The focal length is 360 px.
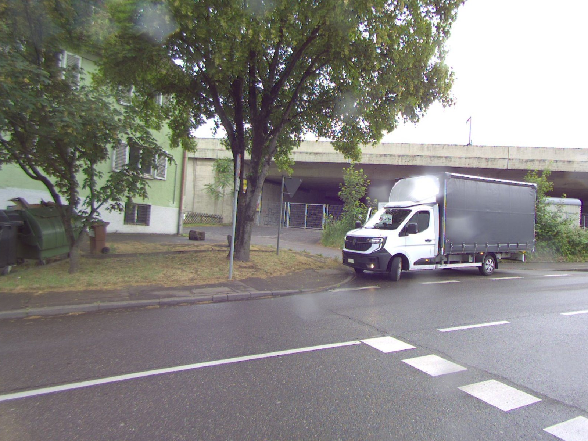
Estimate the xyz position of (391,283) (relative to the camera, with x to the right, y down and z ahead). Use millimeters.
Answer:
(2755, 1695, 10056)

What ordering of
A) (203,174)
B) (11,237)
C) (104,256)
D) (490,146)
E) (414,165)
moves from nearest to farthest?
(11,237) < (104,256) < (490,146) < (414,165) < (203,174)

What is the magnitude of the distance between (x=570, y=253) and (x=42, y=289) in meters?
21.0

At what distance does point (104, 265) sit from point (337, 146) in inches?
379

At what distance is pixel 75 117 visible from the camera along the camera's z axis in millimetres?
6641

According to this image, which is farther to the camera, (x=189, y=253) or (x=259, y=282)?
(x=189, y=253)

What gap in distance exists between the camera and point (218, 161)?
32554 millimetres

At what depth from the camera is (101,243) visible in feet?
36.8

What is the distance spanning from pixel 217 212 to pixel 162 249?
21.0 m

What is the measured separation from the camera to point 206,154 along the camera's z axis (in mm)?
32712

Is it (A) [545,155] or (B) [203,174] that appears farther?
(B) [203,174]

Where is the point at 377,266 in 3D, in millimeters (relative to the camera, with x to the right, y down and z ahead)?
(2419, 1288, 10257)

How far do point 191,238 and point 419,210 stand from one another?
9.51 metres

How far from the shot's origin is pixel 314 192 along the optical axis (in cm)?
4617

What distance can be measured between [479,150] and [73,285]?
28824 mm

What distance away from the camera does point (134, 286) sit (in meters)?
8.04

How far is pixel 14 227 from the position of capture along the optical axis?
29.7ft

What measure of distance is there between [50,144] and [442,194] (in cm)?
1056

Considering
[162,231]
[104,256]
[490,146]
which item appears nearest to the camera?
[104,256]

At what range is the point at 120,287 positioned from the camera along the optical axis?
26.2 ft

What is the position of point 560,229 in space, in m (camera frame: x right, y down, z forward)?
(13.64, 0.46, 17.72)

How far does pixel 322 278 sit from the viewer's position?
9948 millimetres

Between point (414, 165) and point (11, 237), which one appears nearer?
point (11, 237)
